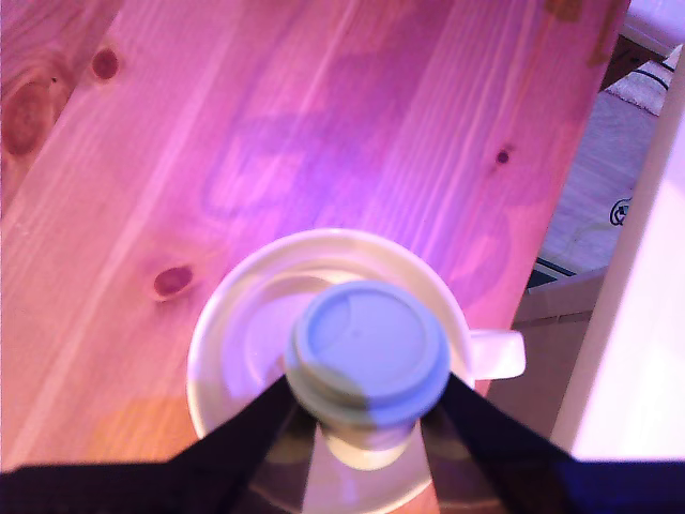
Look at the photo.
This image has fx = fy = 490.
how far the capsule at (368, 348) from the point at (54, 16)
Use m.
0.223
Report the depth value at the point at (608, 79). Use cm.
65.7
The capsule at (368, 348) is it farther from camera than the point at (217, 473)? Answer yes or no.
Yes.
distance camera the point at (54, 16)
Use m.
0.219
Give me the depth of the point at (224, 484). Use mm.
69
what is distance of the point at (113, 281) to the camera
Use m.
0.209
